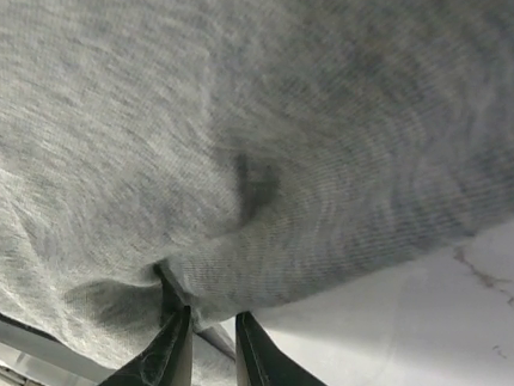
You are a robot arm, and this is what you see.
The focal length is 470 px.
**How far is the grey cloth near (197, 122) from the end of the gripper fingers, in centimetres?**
8.5

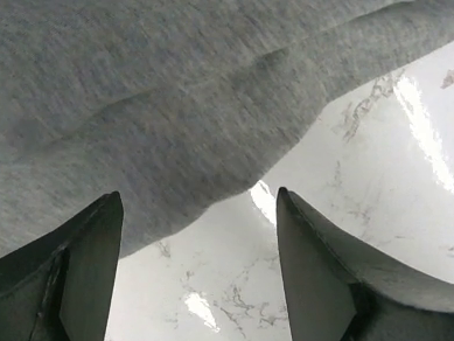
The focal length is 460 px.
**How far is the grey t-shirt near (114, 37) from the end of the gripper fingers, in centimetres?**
6.1

